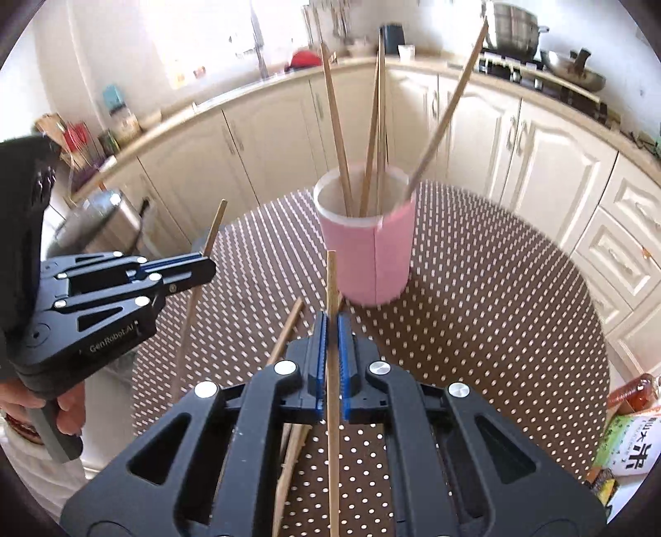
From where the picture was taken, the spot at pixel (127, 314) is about 79 millimeters away.
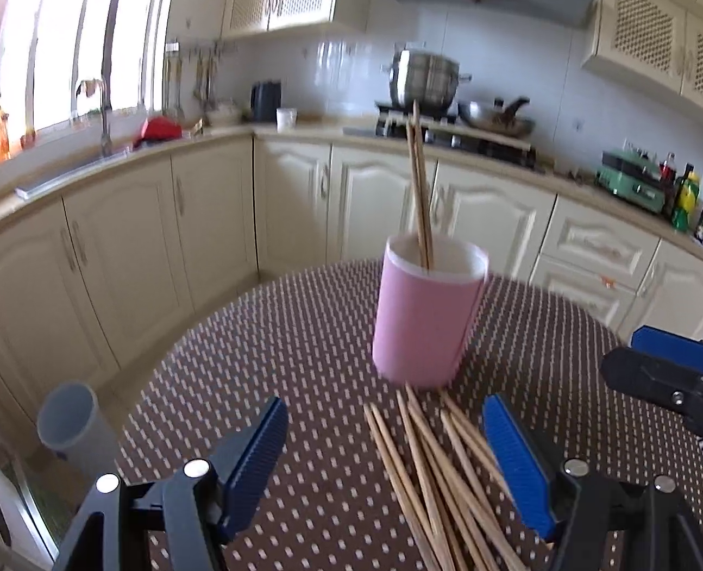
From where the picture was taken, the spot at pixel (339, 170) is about 1224 millimeters away.
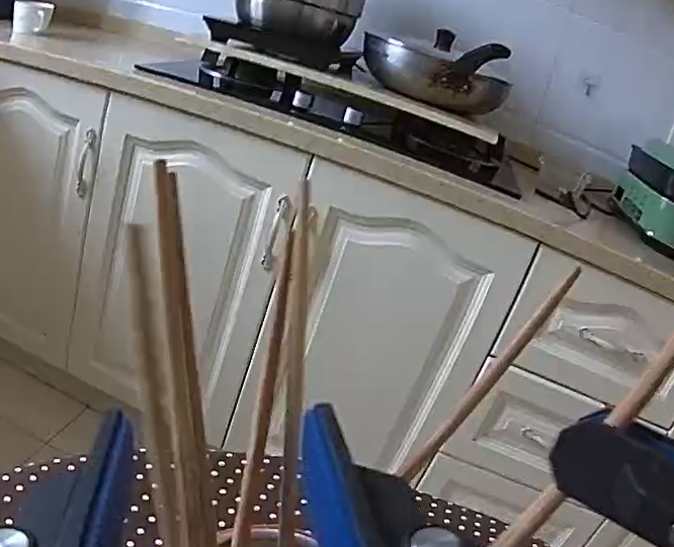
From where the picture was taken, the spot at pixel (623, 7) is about 1320 millimeters away.
